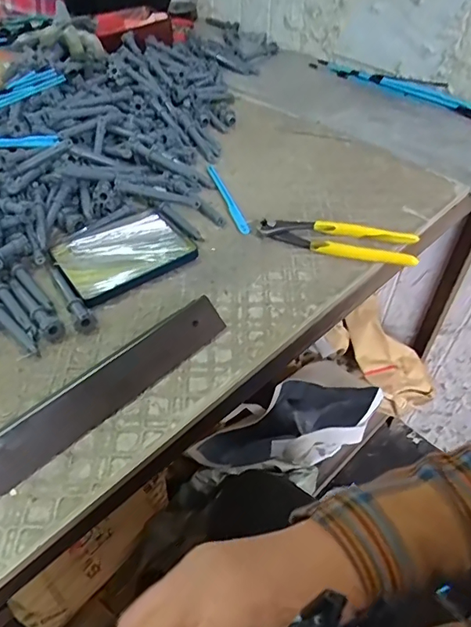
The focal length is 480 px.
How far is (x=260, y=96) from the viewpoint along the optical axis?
77.1 cm

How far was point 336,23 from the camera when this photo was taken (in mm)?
788

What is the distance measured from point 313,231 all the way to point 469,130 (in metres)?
0.32

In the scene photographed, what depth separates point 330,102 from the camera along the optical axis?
0.75 meters

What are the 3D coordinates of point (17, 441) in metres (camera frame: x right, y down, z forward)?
(-0.154, 0.090, 0.337)

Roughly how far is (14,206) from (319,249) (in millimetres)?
313

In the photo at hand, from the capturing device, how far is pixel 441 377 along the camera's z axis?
1019 millimetres

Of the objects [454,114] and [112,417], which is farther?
[454,114]

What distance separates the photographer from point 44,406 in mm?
352

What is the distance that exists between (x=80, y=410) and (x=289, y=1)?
807mm

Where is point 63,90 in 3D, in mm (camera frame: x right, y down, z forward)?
(-230, -299, 639)

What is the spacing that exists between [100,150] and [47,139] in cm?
6.1

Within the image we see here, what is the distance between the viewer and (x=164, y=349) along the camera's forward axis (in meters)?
0.40

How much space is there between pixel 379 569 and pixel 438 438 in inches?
39.93

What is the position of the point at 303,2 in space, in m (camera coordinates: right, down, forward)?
(0.117, -0.530, 0.815)

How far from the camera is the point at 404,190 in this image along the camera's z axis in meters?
0.57

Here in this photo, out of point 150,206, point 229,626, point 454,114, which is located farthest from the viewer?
point 454,114

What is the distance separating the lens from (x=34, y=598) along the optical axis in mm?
841

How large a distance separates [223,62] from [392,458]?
94.4 centimetres

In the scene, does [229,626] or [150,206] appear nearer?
[229,626]

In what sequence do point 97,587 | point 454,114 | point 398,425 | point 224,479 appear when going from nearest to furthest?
point 454,114
point 97,587
point 224,479
point 398,425

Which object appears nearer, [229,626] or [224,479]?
[229,626]

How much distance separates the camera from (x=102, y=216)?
0.53m
